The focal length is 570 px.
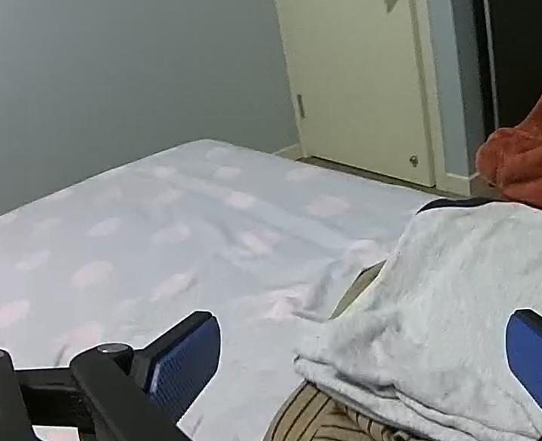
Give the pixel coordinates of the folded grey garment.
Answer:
[514,261]

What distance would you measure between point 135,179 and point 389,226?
62.4 centimetres

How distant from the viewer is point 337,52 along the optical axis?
179.6 centimetres

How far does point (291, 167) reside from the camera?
1074mm

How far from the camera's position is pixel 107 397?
0.292 ft

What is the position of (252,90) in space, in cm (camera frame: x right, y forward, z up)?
(-7.4, 200.9, 46.8)

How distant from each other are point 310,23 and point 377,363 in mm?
1673

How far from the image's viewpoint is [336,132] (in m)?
1.976

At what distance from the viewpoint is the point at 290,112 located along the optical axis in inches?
82.81

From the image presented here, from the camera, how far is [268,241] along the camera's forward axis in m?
0.807

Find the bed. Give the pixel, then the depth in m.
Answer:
(60, 256), 0.894 m

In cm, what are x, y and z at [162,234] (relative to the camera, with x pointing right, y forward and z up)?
(-17.5, 89.3, -2.3)

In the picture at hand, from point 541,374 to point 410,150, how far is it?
1.665 m

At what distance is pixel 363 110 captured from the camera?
180.7 cm

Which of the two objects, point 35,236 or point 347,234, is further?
point 35,236

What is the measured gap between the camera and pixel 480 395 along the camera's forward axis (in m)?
0.295

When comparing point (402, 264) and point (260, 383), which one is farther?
point (260, 383)

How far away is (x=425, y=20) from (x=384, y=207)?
2.820 ft

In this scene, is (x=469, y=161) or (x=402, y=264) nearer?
(x=402, y=264)
